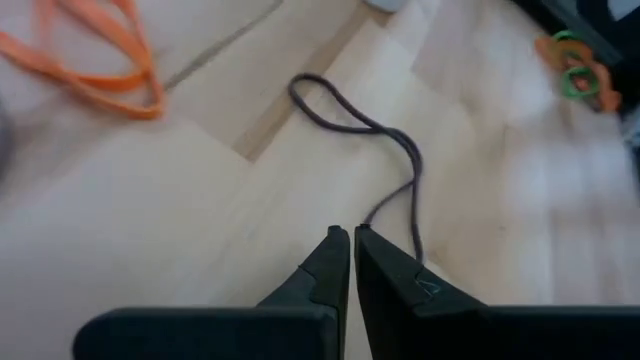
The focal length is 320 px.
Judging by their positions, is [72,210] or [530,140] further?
[530,140]

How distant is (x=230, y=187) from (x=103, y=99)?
0.05 m

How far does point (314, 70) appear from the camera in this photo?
17.3 cm

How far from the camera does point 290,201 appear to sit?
0.430 feet

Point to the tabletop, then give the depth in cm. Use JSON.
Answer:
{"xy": [151, 220], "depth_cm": 10.4}

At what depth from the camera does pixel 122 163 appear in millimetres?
107

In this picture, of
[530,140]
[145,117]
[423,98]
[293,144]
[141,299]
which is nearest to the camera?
[141,299]

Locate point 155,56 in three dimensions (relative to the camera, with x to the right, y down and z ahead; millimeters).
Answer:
(-68, -52, 131)

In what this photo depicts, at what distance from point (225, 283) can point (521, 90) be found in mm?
311

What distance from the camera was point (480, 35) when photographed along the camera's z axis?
0.31 metres

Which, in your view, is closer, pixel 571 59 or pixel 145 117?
pixel 145 117

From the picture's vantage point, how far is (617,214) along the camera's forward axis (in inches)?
10.84

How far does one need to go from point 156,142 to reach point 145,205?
0.03 meters

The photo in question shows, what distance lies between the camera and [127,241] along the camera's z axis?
0.322 feet

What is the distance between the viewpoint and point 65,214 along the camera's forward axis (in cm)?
9.4

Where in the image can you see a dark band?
(378, 129)

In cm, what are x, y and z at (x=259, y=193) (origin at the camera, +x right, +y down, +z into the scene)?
(-2.5, 0.4, 12.6)

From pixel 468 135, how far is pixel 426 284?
7.00 inches

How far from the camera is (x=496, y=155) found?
22.4 cm
